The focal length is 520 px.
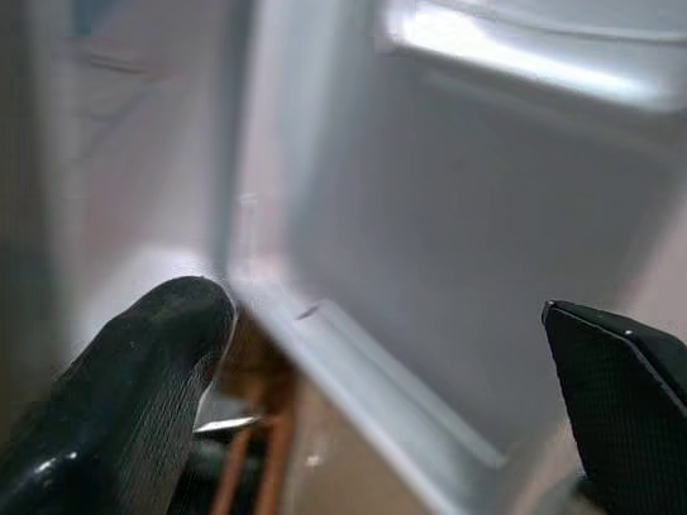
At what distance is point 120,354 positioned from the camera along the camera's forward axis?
2.64 inches

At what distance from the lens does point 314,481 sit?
781mm

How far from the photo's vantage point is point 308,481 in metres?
0.788

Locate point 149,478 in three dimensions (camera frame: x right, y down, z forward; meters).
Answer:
(-0.026, 0.029, 0.068)

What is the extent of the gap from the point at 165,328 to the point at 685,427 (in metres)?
0.070

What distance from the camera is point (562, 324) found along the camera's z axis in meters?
0.097

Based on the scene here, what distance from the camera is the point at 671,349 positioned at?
0.076 m

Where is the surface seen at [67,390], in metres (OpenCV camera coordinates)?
(-0.033, 0.016, 0.062)

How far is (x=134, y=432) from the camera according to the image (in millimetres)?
62

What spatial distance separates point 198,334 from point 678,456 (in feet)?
0.228

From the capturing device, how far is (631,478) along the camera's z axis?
0.244 ft

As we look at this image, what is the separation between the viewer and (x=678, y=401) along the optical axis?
0.220 ft

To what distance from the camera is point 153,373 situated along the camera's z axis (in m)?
0.067

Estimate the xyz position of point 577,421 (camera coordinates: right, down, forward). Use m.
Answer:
(0.041, 0.029, 0.090)
